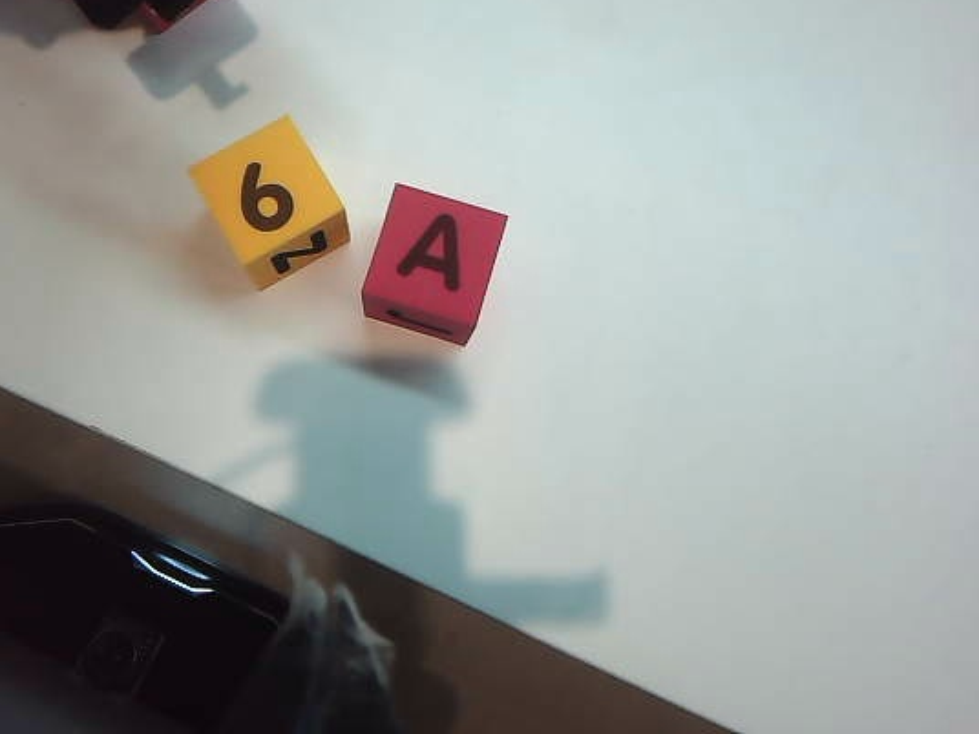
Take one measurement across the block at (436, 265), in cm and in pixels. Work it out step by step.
Real size ≈ 4.9 cm
Edges: (376, 248), (488, 281)
Size in pixels = √((488 - 376)² + (281 - 248)²) = 117 px
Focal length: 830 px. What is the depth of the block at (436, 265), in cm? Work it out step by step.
Distance from the camera = focal length × real size / size in pixels = 830 × 4.9 / 117 = 34.8 cm
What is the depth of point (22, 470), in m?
1.10
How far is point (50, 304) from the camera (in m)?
0.39
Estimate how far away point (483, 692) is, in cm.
106.9
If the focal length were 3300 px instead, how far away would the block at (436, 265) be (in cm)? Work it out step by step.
Distance from the camera = focal length × real size / size in pixels = 3300 × 4.9 / 117 = 138.2 cm
